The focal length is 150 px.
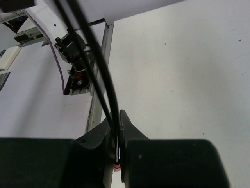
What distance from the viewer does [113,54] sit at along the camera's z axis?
0.579 m

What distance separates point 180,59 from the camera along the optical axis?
1.518ft

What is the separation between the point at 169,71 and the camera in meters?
0.451

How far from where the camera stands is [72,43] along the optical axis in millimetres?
466

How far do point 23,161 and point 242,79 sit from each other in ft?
1.506

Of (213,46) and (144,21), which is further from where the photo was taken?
(144,21)

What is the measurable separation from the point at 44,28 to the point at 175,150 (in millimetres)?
505

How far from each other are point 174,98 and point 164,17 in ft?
1.261

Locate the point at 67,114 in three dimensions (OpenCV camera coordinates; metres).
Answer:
(-0.181, 0.059, 0.481)

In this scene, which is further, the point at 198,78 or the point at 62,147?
the point at 198,78

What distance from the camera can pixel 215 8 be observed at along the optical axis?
542 mm

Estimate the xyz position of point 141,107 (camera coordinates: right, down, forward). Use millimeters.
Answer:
(43, 30, 414)

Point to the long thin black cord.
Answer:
(103,69)

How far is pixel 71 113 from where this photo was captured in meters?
0.480

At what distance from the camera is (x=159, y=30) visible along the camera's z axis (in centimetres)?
57.3

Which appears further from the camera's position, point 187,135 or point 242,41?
point 242,41

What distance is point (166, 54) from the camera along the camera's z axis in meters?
0.494

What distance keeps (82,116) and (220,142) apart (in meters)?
0.358
